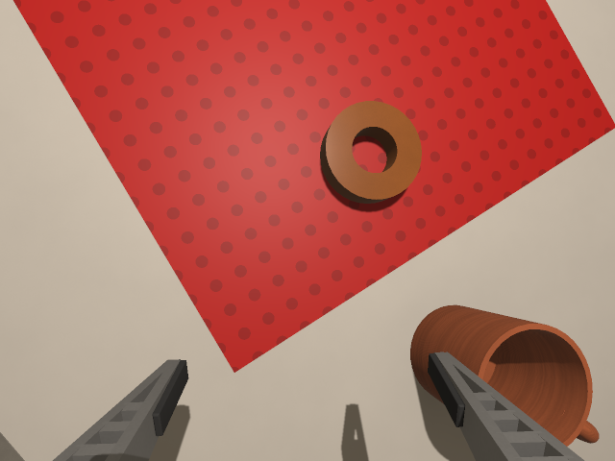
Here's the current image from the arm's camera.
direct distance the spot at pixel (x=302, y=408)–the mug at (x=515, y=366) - 14.7 cm
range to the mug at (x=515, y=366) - 24.7 cm
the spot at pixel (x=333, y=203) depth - 25.8 cm
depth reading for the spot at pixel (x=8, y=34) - 23.1 cm
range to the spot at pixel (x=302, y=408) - 24.4 cm
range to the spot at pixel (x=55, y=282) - 22.5 cm
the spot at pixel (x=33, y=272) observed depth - 22.4 cm
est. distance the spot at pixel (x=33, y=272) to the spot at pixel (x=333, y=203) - 19.5 cm
